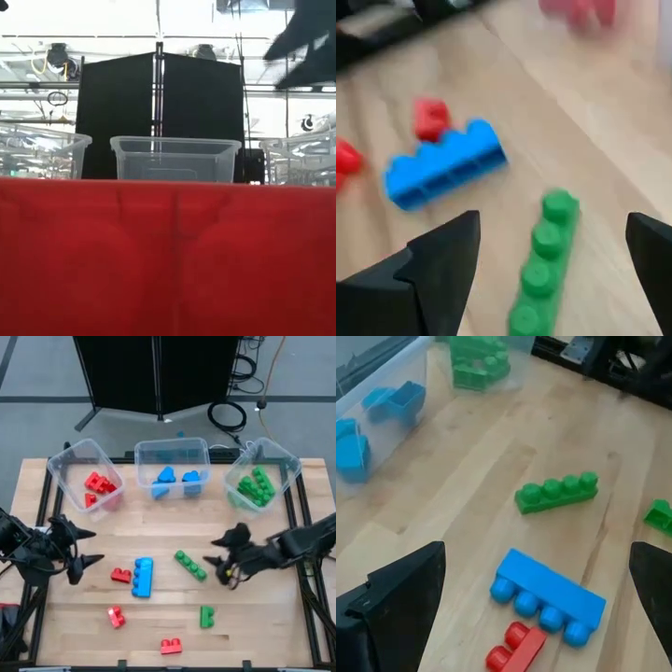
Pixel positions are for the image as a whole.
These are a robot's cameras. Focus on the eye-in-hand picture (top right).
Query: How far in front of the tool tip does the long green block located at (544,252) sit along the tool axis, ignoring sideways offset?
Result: 11.1 cm
